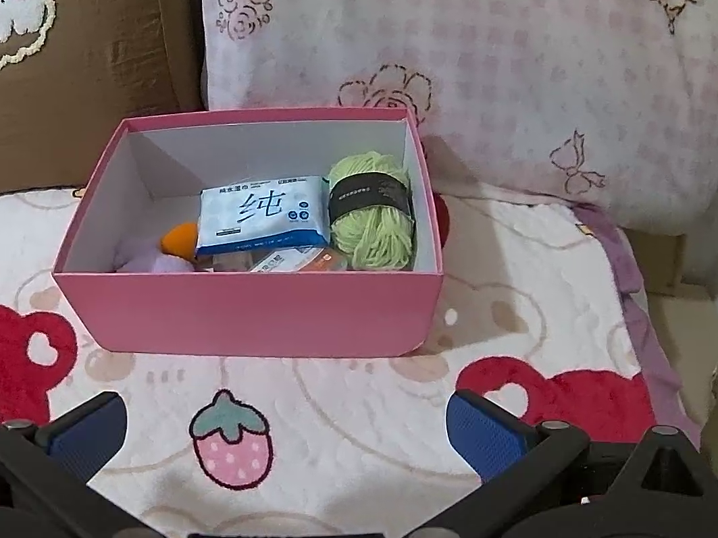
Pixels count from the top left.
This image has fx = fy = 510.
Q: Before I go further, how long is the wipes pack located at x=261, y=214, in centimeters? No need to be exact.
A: Looks like 12 cm.
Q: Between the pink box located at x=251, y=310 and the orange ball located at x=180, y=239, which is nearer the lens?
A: The closer one is the pink box.
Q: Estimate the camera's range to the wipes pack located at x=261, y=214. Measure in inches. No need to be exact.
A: 17 in.
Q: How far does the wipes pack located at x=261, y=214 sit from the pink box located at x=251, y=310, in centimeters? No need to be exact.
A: Around 11 cm.
